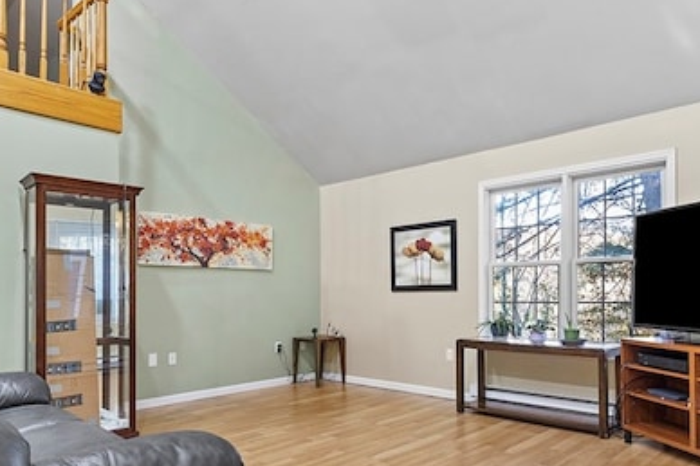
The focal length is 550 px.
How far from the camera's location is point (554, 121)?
4393mm

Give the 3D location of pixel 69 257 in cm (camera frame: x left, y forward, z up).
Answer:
(186, 375, -18)

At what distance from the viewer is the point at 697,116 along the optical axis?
3.73m

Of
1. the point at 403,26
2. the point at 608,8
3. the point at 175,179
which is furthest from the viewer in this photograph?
the point at 175,179

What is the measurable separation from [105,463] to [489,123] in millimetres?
4072

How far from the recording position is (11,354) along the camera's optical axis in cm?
354

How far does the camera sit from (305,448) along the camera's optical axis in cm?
338

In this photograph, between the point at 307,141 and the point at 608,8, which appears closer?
the point at 608,8

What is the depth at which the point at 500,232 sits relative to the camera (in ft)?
16.2

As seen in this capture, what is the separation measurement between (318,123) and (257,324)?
209 cm

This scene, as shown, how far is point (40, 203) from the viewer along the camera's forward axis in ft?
11.8

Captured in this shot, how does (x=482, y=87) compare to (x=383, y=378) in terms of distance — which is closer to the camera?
(x=482, y=87)

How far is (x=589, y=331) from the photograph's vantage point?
13.9 ft

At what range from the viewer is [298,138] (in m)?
5.85

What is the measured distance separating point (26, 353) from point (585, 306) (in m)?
4.06

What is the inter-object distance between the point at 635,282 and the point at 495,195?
5.31 feet

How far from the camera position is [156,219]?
4.94 meters

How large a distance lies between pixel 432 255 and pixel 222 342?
86.1 inches

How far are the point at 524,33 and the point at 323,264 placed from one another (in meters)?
3.35

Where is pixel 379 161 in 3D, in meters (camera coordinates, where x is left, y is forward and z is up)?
(-0.31, 5.67, 0.70)

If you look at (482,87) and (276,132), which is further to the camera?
(276,132)

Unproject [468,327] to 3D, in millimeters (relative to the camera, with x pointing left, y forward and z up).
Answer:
(-1089, 4925, -875)

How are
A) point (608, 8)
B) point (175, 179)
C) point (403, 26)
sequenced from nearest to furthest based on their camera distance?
point (608, 8) → point (403, 26) → point (175, 179)
